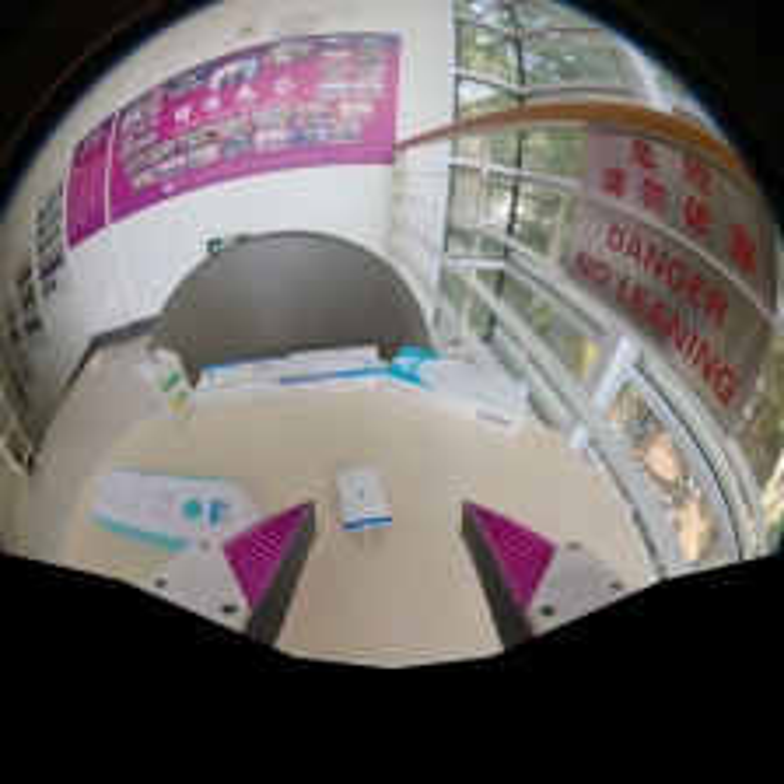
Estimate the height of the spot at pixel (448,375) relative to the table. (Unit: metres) 0.02 m
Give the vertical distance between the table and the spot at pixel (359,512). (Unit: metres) 0.02 m
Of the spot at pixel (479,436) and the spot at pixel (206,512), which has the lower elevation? The spot at pixel (479,436)
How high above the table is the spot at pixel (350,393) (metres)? 0.00 m
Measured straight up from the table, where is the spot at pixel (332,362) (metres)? 0.02 m
